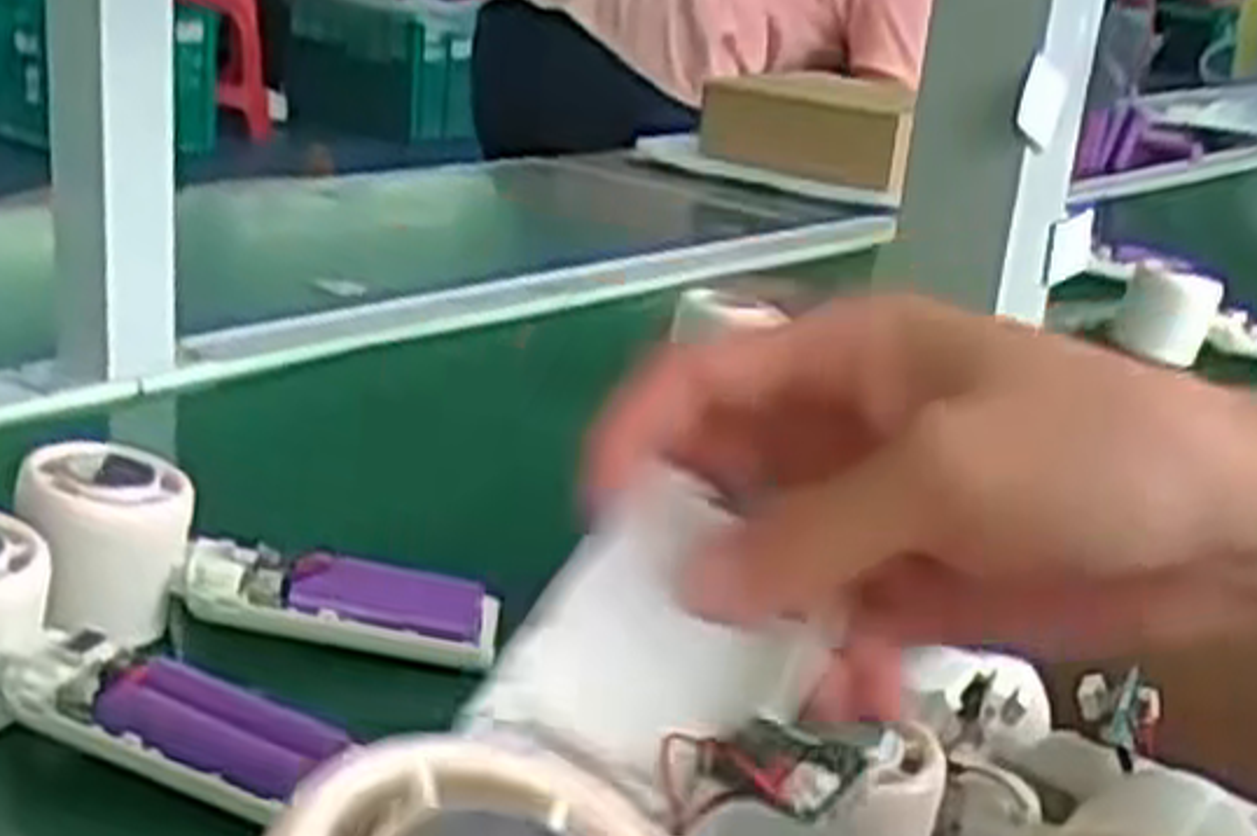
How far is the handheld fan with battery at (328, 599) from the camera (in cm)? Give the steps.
Edge pixels: (14, 512), (497, 640)
Real size ≈ 16.9 cm
Size in pixels = √((497 - 14)² + (640 - 512)²) = 500 px
Focal length ≈ 1760 px
Distance = focal length · real size / size in pixels = 1760 · 16.9 / 500 = 59.5 cm
